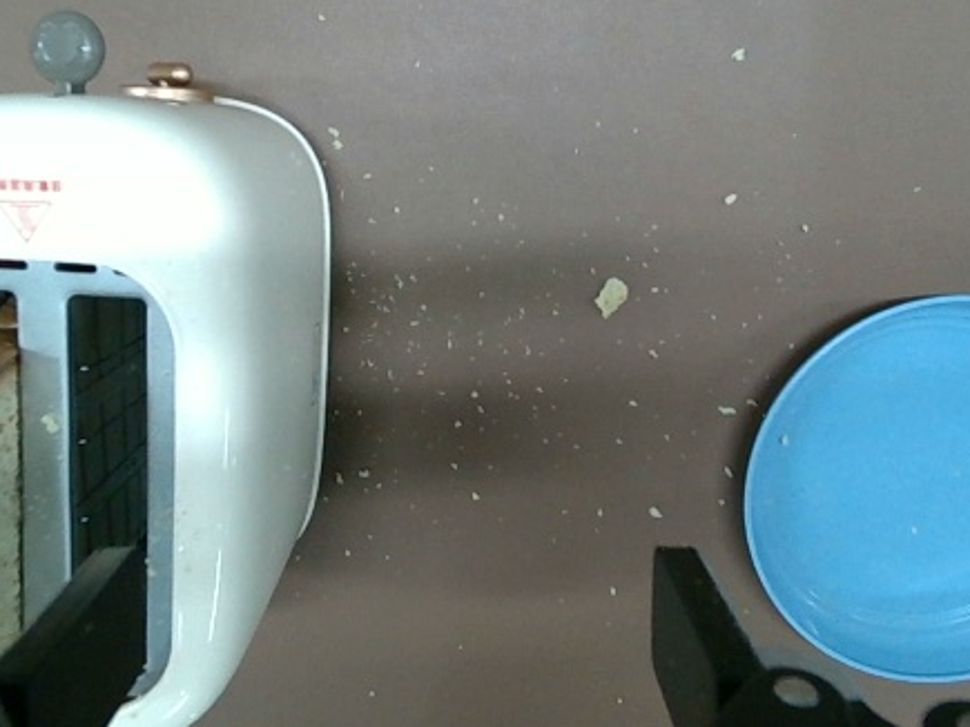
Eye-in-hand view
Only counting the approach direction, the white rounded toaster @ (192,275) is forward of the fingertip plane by 105 mm.
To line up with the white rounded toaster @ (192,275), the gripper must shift left.
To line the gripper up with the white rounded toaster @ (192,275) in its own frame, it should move 71 mm left and 42 mm up.
